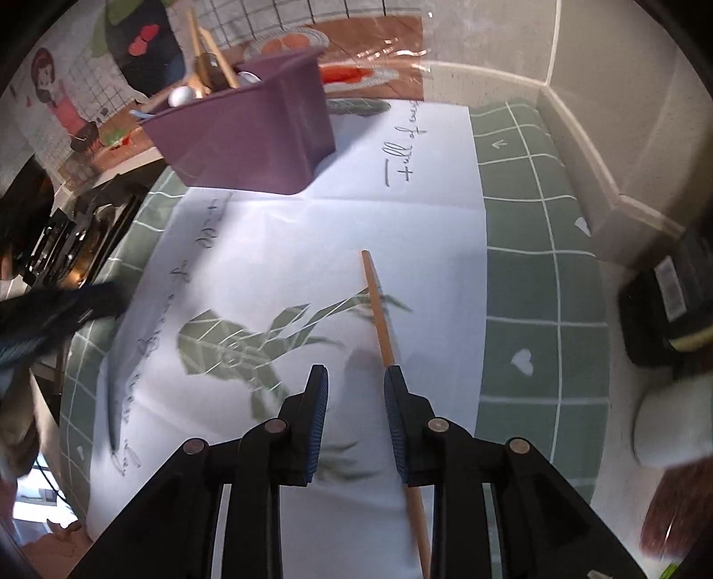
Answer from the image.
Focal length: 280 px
(1) Give me the range from the camera to point (480, 153).
Solution: ~20.2cm
(2) How far from the camera would you say the wooden chopstick at (379, 321) is?
Solution: ~15.3cm
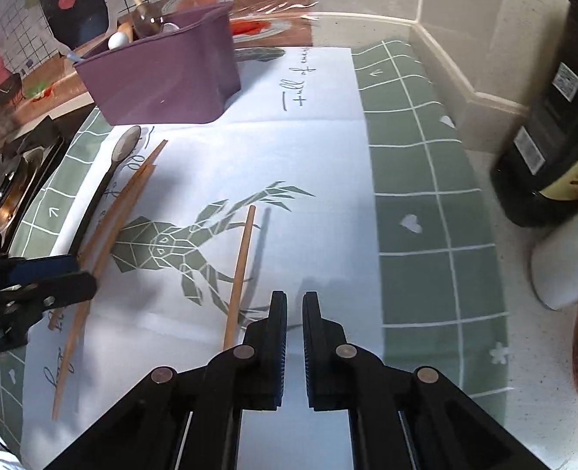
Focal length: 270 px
(3) Give me the range from the camera to the black-handled spoon at (122, 152).
Solution: ~23.0cm
(4) How far from the camera would you say the purple bin at (166, 70) is?
Solution: ~18.7cm
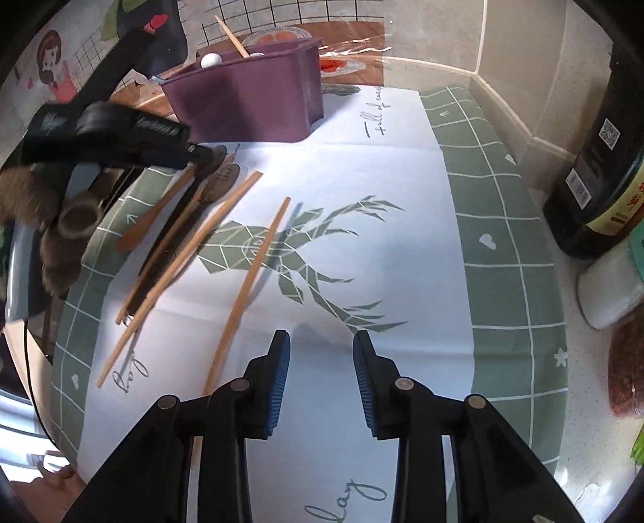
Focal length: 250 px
(5) Give me the range from the camera to point (173, 373).
Solution: ~13.7cm
(6) How far from the camera would you say point (237, 272) is?
Solution: ~17.1cm
